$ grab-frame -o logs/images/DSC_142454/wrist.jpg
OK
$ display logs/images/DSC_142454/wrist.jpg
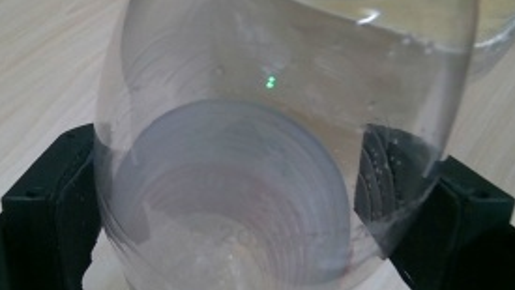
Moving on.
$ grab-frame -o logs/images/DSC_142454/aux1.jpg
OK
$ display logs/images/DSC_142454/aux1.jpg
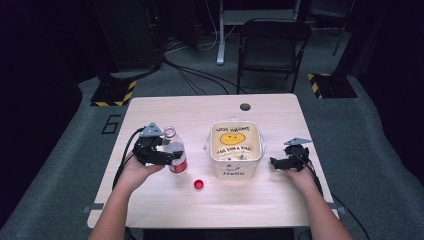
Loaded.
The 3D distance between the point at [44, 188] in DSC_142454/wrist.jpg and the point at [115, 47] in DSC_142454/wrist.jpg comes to 282 mm.
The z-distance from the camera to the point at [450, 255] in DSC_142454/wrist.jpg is 79 mm.
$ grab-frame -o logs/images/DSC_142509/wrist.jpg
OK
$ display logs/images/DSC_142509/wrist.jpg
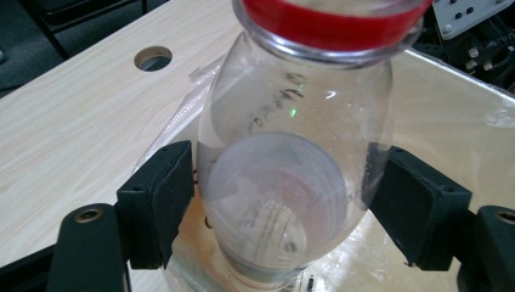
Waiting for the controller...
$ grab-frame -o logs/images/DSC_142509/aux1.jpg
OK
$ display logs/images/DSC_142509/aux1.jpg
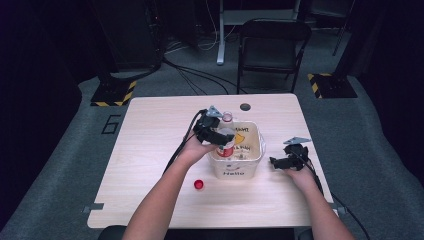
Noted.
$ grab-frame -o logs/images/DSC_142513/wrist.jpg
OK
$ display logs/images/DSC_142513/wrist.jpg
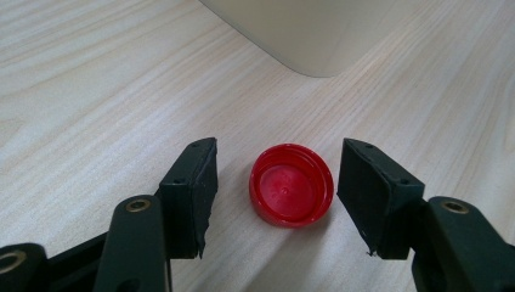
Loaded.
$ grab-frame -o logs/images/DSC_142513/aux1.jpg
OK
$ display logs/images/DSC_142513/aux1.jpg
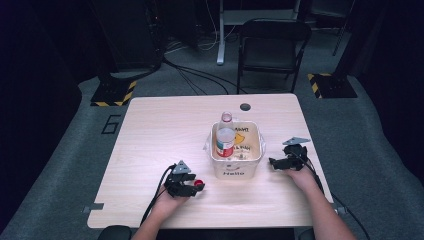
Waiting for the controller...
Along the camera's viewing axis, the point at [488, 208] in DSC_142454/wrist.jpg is 76 mm out.
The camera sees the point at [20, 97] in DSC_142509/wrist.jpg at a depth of 310 mm.
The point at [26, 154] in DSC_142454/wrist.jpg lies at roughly 267 mm from the camera.
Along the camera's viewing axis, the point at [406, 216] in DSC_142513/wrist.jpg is 69 mm out.
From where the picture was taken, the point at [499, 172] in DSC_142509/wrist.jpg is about 145 mm away.
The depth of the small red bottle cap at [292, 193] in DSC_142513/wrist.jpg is 108 mm.
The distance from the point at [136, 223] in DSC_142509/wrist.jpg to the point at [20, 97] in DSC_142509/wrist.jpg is 356 mm.
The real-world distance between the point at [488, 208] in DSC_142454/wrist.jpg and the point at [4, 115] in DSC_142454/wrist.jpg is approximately 306 mm.
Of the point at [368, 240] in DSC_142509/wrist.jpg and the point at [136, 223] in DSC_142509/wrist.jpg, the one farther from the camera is the point at [368, 240] in DSC_142509/wrist.jpg.
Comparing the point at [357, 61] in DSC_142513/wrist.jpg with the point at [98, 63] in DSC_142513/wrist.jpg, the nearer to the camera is the point at [98, 63] in DSC_142513/wrist.jpg.
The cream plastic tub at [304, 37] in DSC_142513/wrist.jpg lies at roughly 124 mm from the camera.
